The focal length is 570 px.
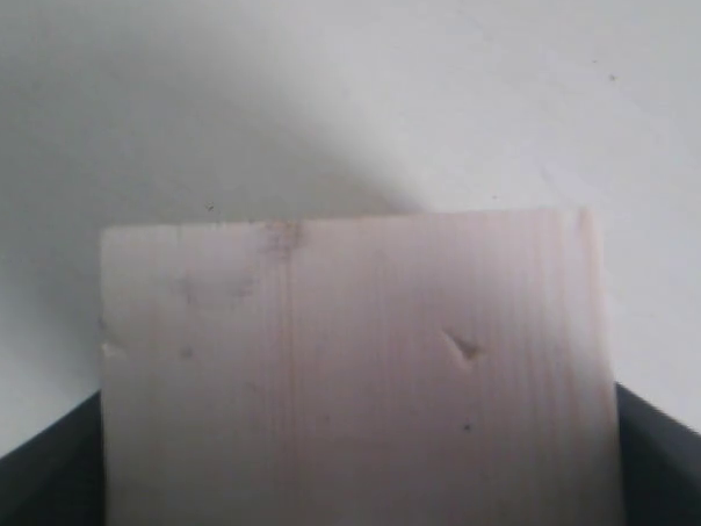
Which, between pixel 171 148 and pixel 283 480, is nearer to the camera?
pixel 283 480

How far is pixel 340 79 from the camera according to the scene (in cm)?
18.2

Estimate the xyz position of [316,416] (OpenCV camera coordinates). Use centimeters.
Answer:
(-0.4, 2.0, 7.6)

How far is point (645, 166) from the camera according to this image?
183mm

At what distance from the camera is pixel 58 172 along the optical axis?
0.182 metres

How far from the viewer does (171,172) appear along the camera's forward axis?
7.19 inches

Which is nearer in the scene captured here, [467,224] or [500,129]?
[467,224]

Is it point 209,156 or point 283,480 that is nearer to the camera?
point 283,480

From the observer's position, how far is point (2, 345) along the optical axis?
18.4 cm

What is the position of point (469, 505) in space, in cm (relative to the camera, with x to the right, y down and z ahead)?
(1.5, 3.0, 7.3)

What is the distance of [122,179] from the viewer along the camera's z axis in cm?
18.3

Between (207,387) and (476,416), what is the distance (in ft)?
0.118

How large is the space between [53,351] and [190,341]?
129 millimetres

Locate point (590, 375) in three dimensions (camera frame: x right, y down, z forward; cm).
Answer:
(3.2, 1.5, 7.8)

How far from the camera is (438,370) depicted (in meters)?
0.077

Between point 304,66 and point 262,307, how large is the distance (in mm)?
125

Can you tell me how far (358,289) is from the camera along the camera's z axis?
0.078m

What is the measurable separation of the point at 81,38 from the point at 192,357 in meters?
0.147

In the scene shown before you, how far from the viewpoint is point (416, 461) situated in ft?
0.247

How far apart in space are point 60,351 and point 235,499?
13.3cm

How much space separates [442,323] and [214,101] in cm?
13.3
